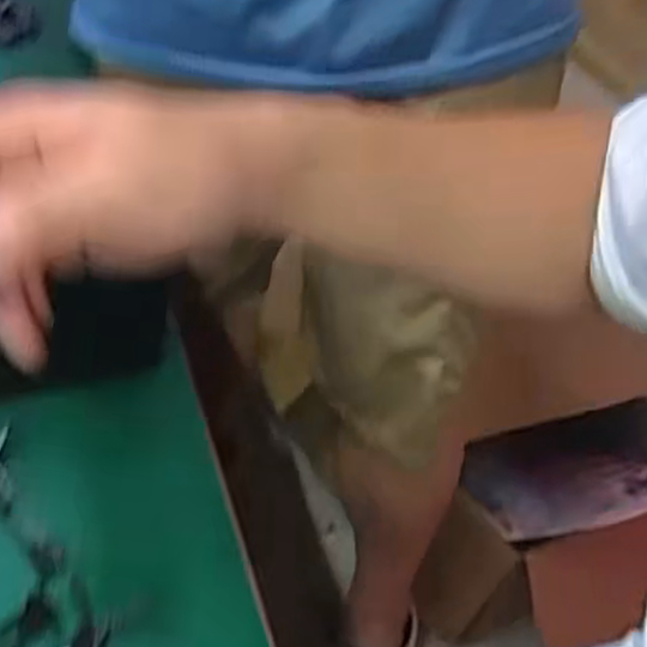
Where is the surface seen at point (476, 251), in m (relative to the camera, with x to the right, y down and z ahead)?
(0.072, -0.036, 0.420)

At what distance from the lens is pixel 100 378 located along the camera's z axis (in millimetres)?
456

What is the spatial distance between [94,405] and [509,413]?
27.77 inches

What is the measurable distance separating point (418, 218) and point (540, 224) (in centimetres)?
6.6

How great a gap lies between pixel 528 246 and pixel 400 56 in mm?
238

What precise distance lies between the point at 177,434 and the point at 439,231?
18.4 centimetres

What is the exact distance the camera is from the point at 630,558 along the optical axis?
0.991 metres

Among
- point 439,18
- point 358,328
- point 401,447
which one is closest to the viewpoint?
point 439,18

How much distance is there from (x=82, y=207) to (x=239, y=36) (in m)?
0.372

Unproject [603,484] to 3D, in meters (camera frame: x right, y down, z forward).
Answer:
(0.338, 0.194, 1.122)

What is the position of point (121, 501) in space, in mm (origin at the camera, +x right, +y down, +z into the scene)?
(-110, 96, 457)

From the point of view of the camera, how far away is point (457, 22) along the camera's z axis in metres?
0.600

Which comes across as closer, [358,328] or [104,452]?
[104,452]

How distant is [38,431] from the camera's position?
0.442m

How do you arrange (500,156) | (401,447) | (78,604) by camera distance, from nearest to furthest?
(78,604)
(500,156)
(401,447)

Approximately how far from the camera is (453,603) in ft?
3.798

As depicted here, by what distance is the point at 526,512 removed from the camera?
1100 mm

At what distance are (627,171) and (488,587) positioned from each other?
2.632 feet

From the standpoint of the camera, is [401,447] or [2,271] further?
[401,447]

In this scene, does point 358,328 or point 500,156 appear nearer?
point 500,156

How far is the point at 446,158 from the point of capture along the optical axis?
40.3 cm

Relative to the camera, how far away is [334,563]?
1.273 meters

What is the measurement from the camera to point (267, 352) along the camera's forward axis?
1031 mm
